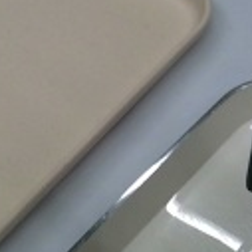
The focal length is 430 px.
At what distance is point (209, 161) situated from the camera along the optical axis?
0.197 meters

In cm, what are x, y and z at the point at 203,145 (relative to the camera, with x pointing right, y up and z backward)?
(3.2, -0.8, -19.5)

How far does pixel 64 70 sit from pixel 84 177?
6.4cm

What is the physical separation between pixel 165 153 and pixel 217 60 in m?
0.072

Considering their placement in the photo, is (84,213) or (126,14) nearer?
(84,213)

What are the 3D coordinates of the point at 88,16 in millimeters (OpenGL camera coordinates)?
(-22, 65, -252)

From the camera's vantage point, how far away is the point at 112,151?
20.3 cm

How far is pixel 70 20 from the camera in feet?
0.825

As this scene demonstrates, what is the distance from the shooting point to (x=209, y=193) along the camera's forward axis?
0.189 m

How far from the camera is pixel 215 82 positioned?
0.223 m

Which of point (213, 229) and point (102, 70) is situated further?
point (102, 70)

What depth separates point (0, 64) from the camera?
0.771 ft

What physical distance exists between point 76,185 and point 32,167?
0.071 feet

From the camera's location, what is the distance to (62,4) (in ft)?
0.851

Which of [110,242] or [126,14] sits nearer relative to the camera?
[110,242]

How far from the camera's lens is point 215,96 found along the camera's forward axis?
218mm

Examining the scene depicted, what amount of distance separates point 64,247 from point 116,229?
0.024 meters
